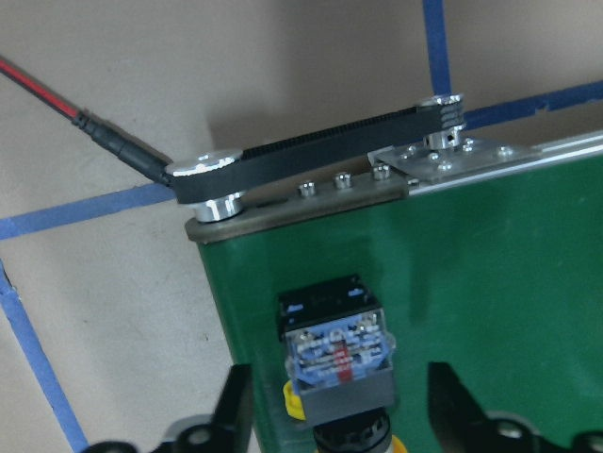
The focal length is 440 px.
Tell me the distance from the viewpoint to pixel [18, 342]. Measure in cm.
23.1
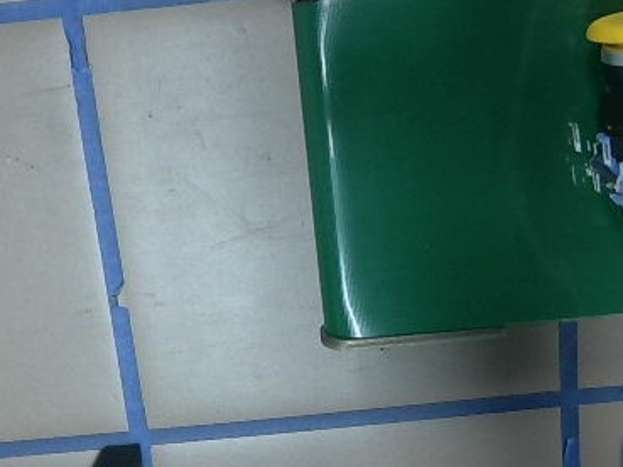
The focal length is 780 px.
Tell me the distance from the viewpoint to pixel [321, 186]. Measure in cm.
33.4
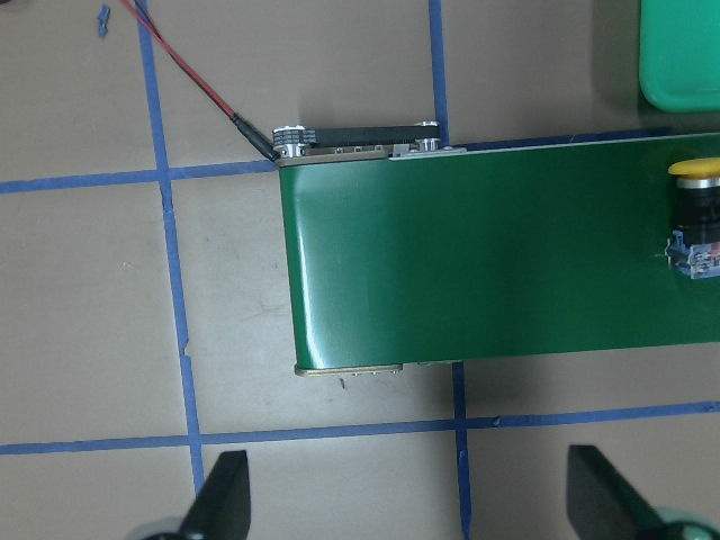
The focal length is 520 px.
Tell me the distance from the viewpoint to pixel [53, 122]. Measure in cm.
44.3
